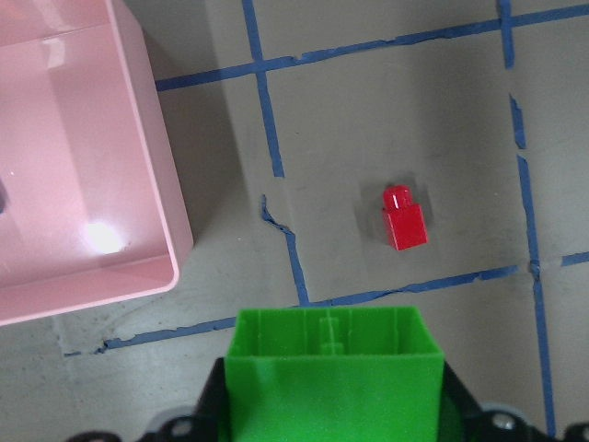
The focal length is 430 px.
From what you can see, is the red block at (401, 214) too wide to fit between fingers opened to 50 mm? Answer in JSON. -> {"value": false}
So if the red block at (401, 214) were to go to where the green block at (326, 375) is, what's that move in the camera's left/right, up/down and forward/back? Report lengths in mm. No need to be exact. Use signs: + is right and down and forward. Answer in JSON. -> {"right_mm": -88, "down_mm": 50, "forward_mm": -272}
